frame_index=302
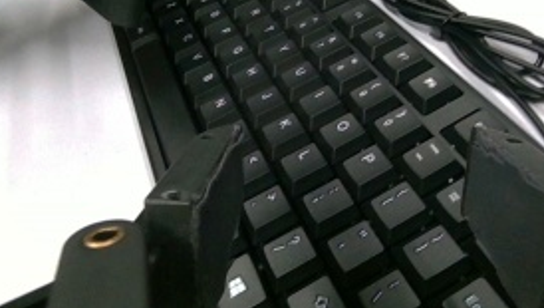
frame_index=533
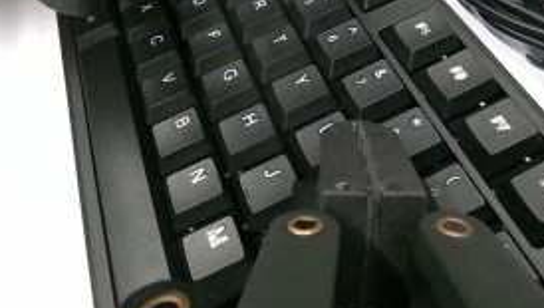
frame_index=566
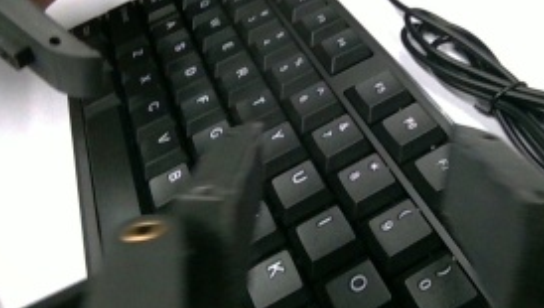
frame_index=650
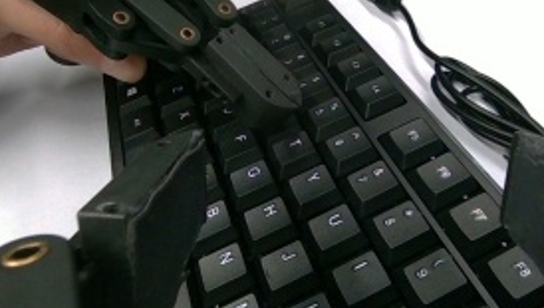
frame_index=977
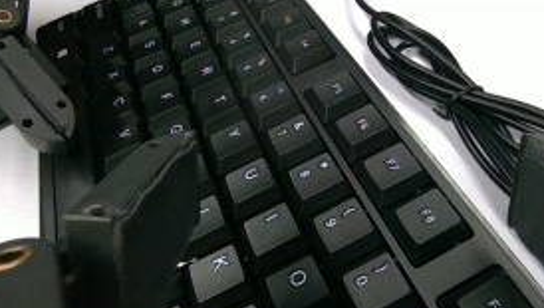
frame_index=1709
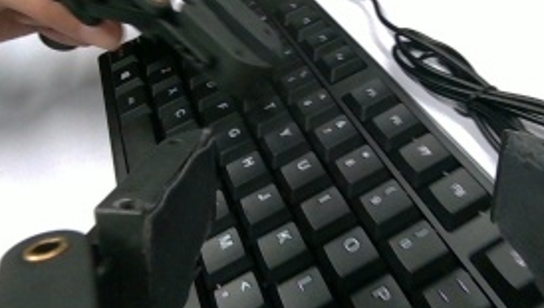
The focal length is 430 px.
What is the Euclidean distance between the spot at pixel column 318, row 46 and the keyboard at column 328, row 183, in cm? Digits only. 7.7
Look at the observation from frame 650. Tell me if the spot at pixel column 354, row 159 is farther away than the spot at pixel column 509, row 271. yes
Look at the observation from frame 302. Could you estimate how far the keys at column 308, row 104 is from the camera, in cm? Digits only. 17.5
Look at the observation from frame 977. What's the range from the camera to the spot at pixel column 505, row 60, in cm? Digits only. 16.8
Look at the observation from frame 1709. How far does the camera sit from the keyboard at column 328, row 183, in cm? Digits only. 16.0
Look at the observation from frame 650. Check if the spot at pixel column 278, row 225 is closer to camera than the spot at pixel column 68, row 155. yes
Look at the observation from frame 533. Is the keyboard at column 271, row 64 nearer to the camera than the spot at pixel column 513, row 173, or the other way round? spot at pixel column 513, row 173
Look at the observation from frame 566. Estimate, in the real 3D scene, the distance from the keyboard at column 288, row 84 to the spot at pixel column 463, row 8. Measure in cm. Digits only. 9.6
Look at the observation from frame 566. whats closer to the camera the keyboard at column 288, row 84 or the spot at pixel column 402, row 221 spot at pixel column 402, row 221
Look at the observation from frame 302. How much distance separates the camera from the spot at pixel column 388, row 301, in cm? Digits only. 12.4
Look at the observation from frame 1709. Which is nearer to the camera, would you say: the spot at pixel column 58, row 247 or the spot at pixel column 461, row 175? spot at pixel column 58, row 247
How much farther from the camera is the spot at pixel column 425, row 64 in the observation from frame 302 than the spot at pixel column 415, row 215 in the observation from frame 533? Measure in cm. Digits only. 10.2
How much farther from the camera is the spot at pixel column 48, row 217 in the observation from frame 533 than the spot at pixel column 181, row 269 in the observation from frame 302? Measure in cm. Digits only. 7.8
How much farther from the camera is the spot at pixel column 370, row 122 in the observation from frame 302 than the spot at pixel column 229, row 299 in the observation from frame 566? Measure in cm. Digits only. 9.6
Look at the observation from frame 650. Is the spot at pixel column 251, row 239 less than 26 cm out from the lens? yes
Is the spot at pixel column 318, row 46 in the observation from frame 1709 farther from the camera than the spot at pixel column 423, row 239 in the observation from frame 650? yes
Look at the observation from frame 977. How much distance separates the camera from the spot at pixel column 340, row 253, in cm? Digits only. 11.9
